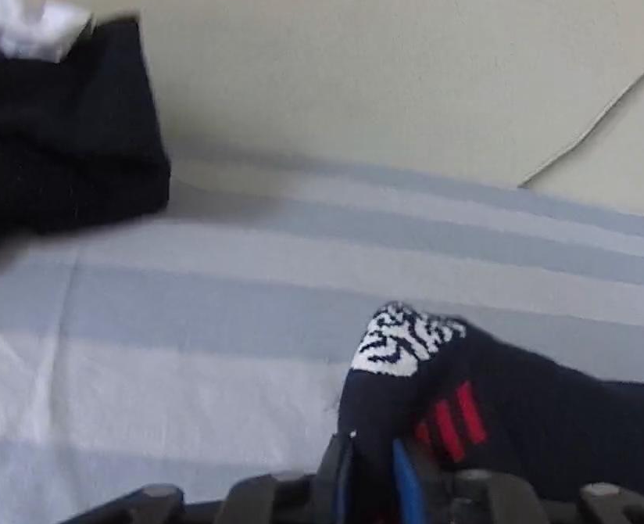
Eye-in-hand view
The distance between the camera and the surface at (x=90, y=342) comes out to 22 centimeters.
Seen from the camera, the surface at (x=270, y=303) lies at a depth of 28 centimeters.
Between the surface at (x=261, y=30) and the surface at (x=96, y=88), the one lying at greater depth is the surface at (x=261, y=30).
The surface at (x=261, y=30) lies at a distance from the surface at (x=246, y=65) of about 3 centimeters.
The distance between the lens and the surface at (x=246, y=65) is 46 centimeters.
